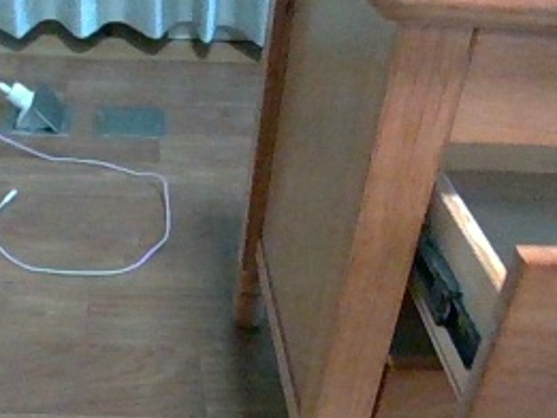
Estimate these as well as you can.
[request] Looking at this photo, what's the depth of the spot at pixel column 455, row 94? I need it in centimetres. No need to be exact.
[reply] 45 centimeters
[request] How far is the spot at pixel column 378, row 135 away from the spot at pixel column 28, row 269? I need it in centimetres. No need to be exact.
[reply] 69 centimeters
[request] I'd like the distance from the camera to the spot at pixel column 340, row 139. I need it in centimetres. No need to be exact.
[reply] 54 centimeters
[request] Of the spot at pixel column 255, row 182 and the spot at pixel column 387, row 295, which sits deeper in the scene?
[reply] The spot at pixel column 255, row 182
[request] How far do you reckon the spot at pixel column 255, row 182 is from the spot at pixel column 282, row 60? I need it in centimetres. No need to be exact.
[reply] 15 centimeters
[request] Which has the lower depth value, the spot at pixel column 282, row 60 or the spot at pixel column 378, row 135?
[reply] The spot at pixel column 378, row 135
